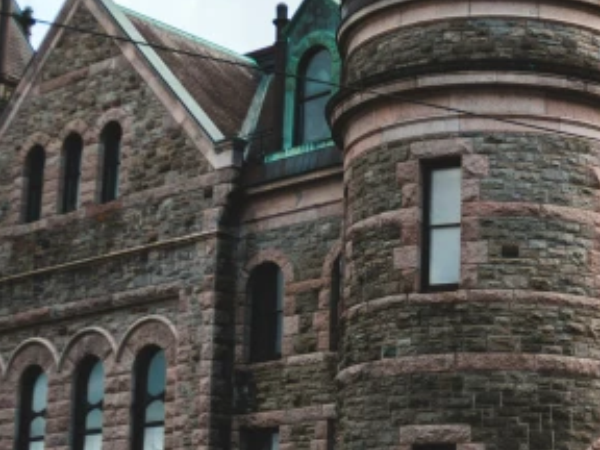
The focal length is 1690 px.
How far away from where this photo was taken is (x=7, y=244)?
33006 mm

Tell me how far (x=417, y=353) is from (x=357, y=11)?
18.3 ft

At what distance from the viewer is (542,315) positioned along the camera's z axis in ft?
78.1

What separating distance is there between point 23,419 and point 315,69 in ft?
28.4

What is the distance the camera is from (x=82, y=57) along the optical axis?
32.5 m

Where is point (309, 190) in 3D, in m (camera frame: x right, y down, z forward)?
(0.16, -0.57, 27.90)

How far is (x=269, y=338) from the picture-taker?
28.6m

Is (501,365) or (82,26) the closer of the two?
(501,365)

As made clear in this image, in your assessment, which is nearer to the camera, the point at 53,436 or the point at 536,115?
the point at 536,115

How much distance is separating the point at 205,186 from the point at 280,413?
432 cm

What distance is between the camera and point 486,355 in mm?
23565

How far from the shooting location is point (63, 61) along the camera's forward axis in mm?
32923

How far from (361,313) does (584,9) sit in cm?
561

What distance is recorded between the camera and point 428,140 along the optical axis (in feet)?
81.0

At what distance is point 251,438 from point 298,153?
16.0 ft

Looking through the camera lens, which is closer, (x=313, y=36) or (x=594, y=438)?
(x=594, y=438)

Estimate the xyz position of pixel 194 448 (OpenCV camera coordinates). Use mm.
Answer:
(-1727, 3703, 28136)

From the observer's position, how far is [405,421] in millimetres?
23748

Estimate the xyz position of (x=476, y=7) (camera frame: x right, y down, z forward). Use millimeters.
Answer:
(2584, -3205, 24683)

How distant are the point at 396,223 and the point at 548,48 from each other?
3413 millimetres

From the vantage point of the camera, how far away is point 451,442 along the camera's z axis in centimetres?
2337
